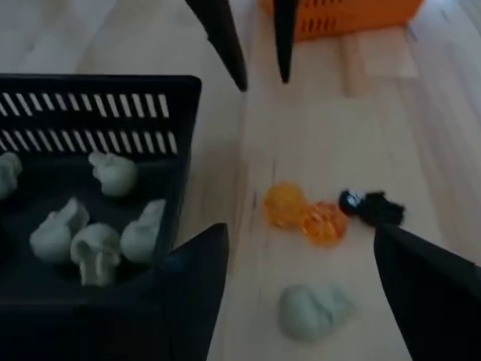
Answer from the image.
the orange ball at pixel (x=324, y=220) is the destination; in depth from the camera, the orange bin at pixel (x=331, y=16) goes closer
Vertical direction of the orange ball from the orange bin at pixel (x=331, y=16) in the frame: down
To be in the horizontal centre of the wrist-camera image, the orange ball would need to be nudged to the left.
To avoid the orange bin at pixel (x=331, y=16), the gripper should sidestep left.
